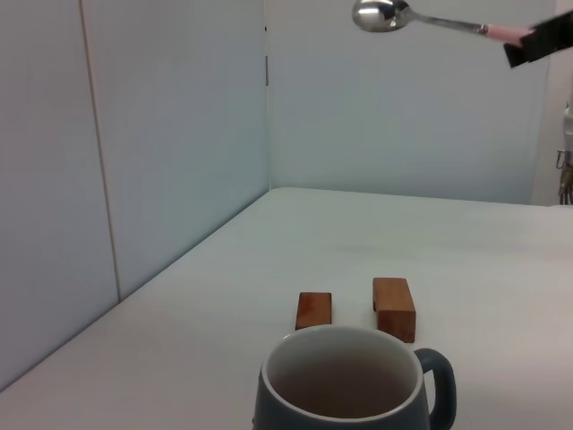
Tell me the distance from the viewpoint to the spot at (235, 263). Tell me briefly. Roughly 59.1cm.
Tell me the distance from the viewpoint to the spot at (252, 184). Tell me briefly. Roughly 79.1cm.
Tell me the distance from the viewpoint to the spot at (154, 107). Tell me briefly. Roughly 53.6cm.
